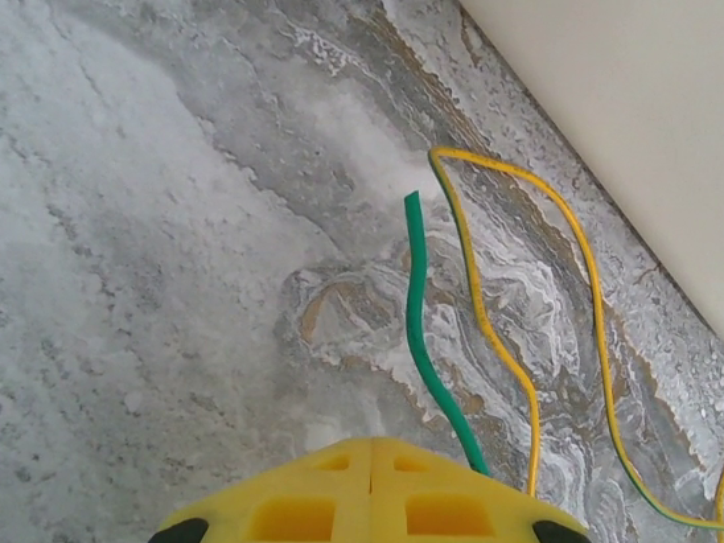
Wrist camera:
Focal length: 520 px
what depth is point (254, 439) at
[cm] Roughly is fine. Tell me briefly. 10 centimetres or so.
the depth at point (233, 515) (cm)? Roughly is fine. Tell me briefly. Roughly 6 centimetres from the viewpoint.
what is distance of point (151, 60) to the camera
[cm] Roughly is fine. Tell me briefly. Close to 9 centimetres.
Work out how far point (628, 279) is from point (686, 400). [cm] Roughly is fine. Tell me briefly. Straight line: 4 centimetres.
Which would the camera see as farther away: point (628, 279) or point (134, 52)? Tell me briefly. My answer is point (628, 279).
